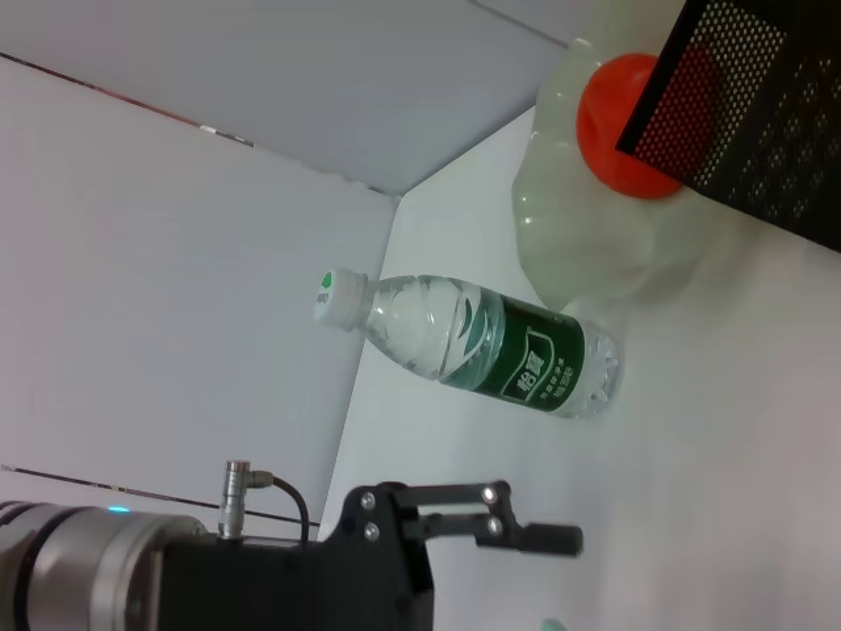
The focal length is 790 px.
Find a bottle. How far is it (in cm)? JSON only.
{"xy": [463, 335], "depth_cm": 42.9}
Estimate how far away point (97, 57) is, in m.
0.787
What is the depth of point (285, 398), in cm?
91.0
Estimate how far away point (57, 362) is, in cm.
82.0
